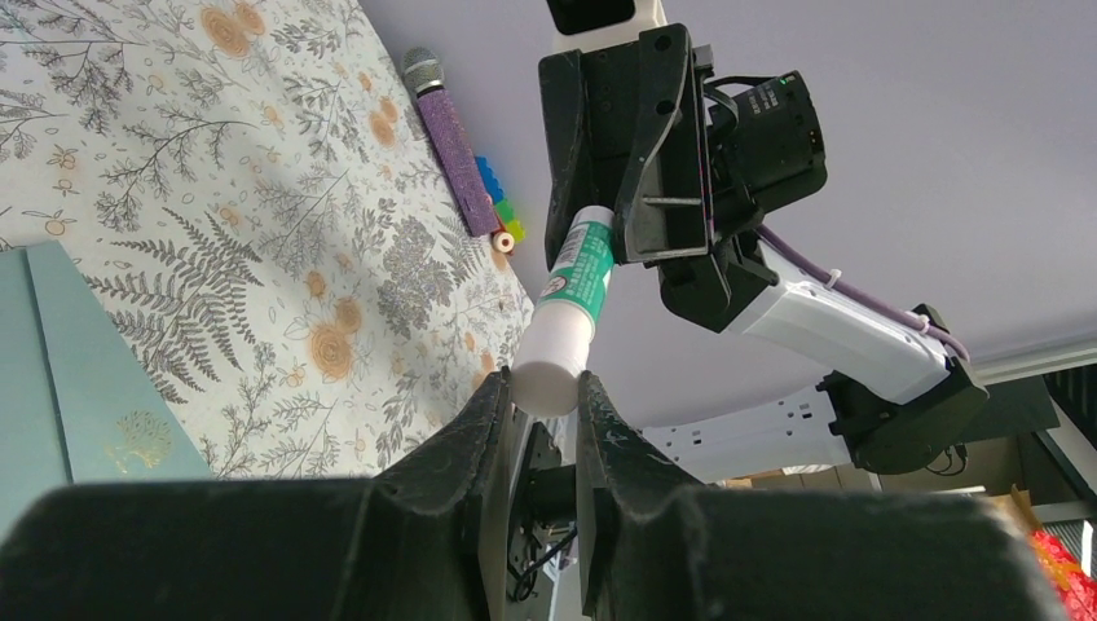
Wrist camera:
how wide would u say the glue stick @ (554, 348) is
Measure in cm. ~1.8 cm
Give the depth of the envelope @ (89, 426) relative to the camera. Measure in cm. ~27.3 cm
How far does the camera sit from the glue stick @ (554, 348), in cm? ~14.3 cm
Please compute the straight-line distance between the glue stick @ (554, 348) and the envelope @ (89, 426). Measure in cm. ~26.8 cm
